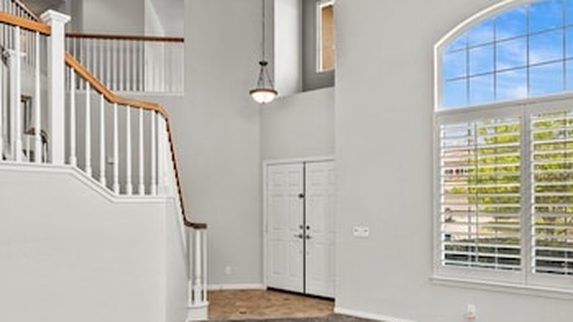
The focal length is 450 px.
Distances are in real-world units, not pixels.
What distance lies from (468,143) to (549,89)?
0.83 m

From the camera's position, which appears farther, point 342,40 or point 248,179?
point 248,179

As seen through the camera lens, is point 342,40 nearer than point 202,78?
Yes

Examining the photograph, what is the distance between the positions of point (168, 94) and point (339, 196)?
3.47m

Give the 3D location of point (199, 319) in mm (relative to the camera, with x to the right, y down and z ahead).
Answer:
(-982, 1802, 4979)

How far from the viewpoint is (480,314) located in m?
4.33

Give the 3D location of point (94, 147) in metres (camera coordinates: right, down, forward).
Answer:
(-2.99, -0.19, 7.11)

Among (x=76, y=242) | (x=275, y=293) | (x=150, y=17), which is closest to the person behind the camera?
(x=76, y=242)

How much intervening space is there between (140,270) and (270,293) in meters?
3.78

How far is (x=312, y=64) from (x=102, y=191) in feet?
16.5

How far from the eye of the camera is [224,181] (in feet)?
23.8

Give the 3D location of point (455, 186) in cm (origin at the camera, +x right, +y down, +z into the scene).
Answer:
(174, 27, 462)

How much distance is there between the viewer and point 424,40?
500cm

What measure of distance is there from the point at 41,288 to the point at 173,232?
133 cm

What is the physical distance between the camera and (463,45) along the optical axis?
15.7ft

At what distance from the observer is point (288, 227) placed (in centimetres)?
691

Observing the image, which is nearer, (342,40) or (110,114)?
(342,40)

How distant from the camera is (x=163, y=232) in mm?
3484

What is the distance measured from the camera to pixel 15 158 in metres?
2.69

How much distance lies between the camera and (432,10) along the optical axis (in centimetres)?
498

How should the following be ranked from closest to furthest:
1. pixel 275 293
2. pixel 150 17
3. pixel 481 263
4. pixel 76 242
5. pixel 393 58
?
1. pixel 76 242
2. pixel 481 263
3. pixel 393 58
4. pixel 275 293
5. pixel 150 17

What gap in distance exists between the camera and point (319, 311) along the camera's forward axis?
18.2ft

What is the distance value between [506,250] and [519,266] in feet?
0.61
